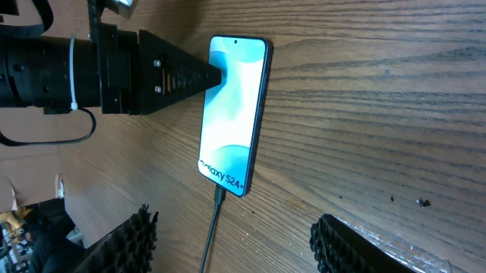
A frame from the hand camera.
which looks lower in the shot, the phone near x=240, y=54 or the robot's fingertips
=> The robot's fingertips.
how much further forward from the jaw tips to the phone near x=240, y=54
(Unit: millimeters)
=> 168
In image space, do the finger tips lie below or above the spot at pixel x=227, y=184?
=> Below.
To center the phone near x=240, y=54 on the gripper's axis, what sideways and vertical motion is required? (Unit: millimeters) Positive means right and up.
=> (-2, 45)
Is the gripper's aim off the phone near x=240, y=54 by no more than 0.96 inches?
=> No.
